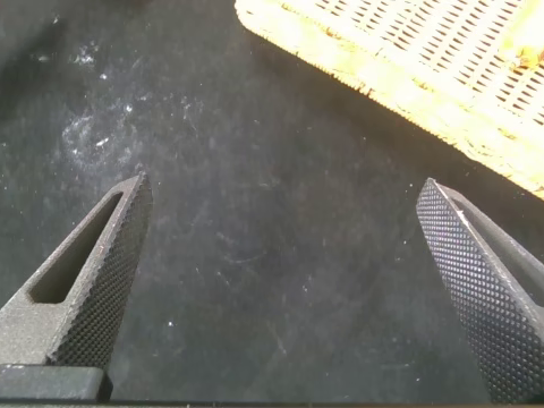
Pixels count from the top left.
- In this picture, how far from the camera is point (x=261, y=45)?
- about 292 mm
- In this picture, how far from the camera is point (x=426, y=95)?
- about 217 mm
- In this picture, how far from the camera is point (x=396, y=84)?
- about 228 mm
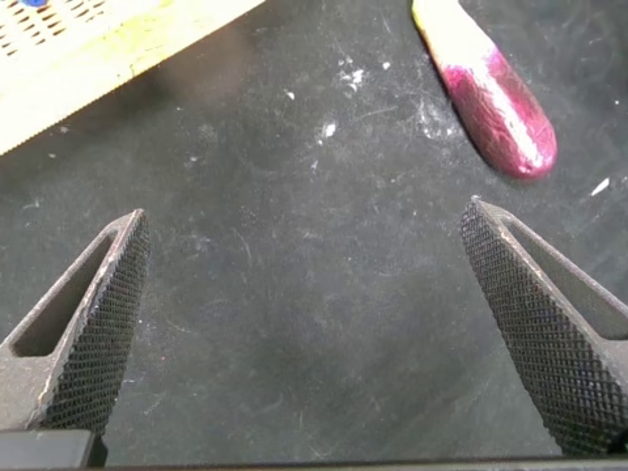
- In this picture, how far from the camera is point (x=134, y=190)?
- about 252 mm
- In this picture, how far from the camera is point (x=246, y=250)?
- about 271 mm
- In this picture, how far from the camera is point (x=577, y=93)?
- about 367 mm
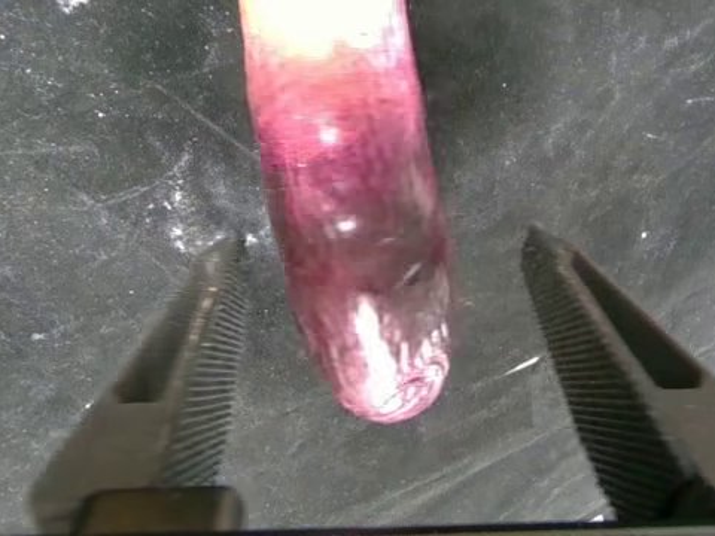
- In this picture, how far from the camera is point (x=516, y=288)?
- about 190 mm
- In this picture, how far from the camera is point (x=431, y=453)?
- about 225 mm
- In this picture, how far from the camera is point (x=551, y=32)?
- about 138 mm
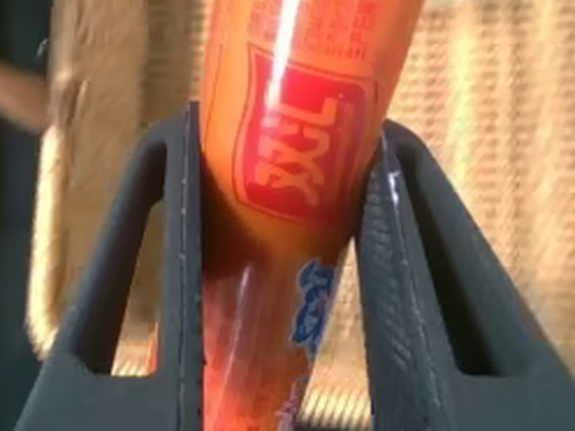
- In this picture, how far from the camera is point (x=439, y=137)?
- about 293 mm
- In this picture, how far from the camera is point (x=402, y=188)?
- about 109 mm
- In this picture, how far from the camera is point (x=492, y=364)?
- about 92 mm
